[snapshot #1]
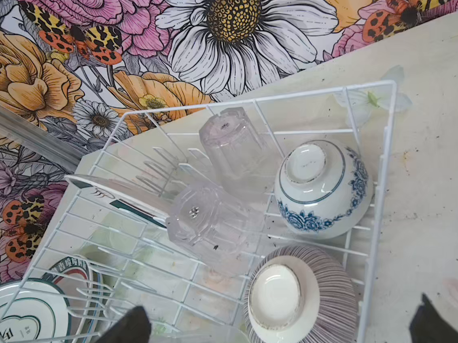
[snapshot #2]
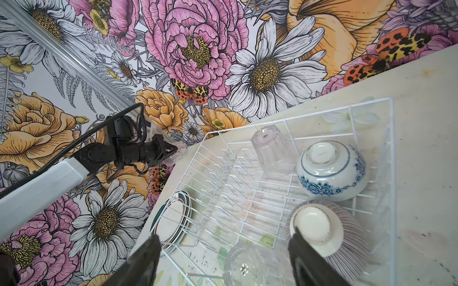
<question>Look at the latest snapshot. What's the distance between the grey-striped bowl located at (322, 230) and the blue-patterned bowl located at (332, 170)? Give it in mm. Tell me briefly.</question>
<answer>Around 94 millimetres, point to point.</answer>
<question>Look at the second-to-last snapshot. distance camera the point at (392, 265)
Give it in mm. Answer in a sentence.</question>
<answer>The camera is 251 millimetres from the point at (392, 265).</answer>
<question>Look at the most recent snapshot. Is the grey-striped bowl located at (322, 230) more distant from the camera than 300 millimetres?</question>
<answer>no</answer>
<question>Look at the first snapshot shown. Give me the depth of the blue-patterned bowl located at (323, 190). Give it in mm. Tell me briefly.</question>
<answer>Estimated at 254 millimetres.</answer>
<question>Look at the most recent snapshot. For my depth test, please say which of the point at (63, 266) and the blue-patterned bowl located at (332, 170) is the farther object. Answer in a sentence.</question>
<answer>The point at (63, 266) is the farther one.</answer>
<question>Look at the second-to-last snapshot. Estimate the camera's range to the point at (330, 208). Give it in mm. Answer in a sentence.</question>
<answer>Its depth is about 255 millimetres.</answer>
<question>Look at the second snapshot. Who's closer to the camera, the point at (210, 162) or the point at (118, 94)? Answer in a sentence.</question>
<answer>The point at (210, 162) is nearer the lens.</answer>
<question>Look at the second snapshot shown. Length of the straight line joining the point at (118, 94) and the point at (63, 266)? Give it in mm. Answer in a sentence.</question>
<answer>That's roughly 664 millimetres.</answer>
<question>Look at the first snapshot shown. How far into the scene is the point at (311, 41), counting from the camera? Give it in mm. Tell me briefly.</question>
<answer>Roughly 453 millimetres from the viewpoint.</answer>
